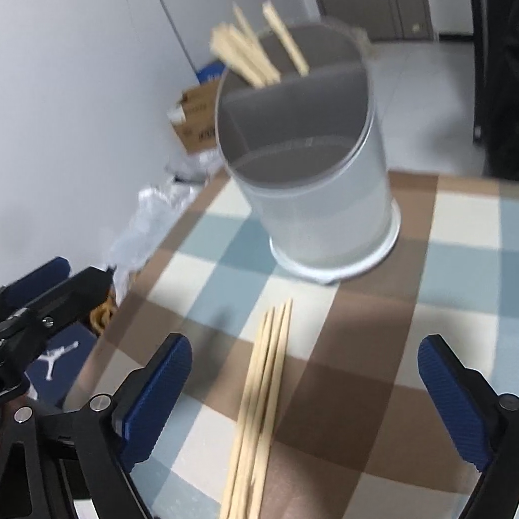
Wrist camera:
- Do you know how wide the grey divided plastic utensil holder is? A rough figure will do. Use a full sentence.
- The span of the grey divided plastic utensil holder from edge to edge is 10 centimeters.
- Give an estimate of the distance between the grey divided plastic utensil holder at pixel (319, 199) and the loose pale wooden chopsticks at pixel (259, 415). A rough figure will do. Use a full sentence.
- The distance separating the grey divided plastic utensil holder and the loose pale wooden chopsticks is roughly 15 centimeters.
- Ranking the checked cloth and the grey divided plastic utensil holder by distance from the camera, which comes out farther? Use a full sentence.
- Comparing the grey divided plastic utensil holder and the checked cloth, the more distant object is the checked cloth.
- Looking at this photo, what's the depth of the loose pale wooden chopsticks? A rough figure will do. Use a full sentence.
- In camera coordinates, the loose pale wooden chopsticks have a depth of 19 centimeters.
